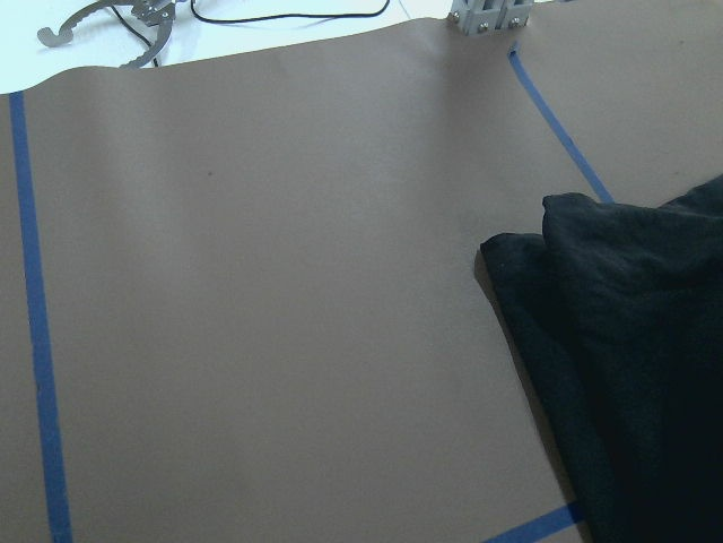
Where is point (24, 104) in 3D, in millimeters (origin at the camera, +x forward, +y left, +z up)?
(389, 251, 126)

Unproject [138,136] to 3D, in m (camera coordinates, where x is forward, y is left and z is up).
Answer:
(0.386, 0.164, 0.102)

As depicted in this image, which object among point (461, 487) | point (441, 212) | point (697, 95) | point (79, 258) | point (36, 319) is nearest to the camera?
point (461, 487)

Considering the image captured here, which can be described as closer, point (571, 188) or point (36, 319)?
point (36, 319)

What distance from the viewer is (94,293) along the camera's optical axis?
32.5 centimetres

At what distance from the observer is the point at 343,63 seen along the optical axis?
17.48 inches

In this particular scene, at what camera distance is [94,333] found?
12.31 inches

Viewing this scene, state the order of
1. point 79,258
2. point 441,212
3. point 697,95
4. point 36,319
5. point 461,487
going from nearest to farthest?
point 461,487 → point 36,319 → point 79,258 → point 441,212 → point 697,95

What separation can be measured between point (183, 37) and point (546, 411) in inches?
21.33

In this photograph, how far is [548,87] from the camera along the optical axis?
45.5 centimetres

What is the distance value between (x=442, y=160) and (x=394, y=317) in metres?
0.140

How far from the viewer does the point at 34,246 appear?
336 millimetres

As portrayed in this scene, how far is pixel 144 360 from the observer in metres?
0.308

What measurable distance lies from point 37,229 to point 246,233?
0.440ft

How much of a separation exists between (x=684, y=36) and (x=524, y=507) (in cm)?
47.8

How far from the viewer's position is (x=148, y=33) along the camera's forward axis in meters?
0.583

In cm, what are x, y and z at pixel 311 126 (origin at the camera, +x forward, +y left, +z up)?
(40.8, 3.9, 11.5)

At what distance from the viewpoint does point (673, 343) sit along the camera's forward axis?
1.099 ft

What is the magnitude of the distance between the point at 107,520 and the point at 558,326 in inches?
11.03

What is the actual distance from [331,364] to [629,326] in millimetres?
192

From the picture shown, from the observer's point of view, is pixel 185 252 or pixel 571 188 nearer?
pixel 185 252

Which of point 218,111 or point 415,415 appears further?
point 218,111

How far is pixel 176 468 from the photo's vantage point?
0.926ft
